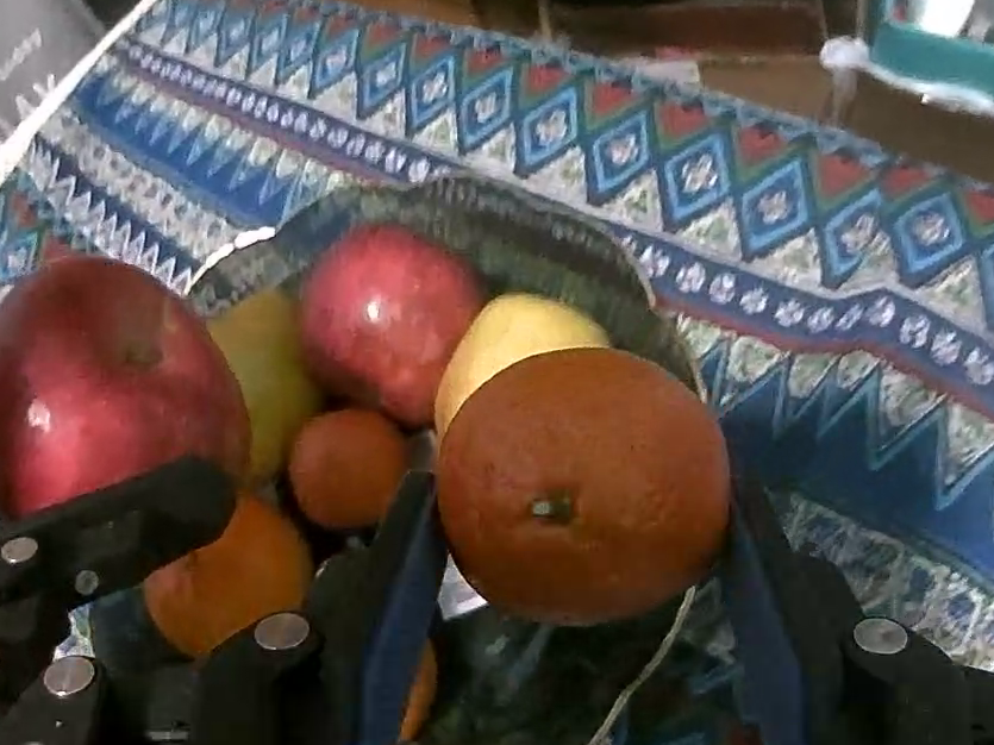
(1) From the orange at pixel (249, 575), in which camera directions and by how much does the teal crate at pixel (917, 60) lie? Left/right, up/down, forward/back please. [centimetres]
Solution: right: 29; up: 22; forward: 14
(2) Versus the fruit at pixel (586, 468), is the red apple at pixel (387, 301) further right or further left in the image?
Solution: left
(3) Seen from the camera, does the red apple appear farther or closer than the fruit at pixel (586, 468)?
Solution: farther
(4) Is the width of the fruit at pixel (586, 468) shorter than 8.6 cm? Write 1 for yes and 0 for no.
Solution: 1
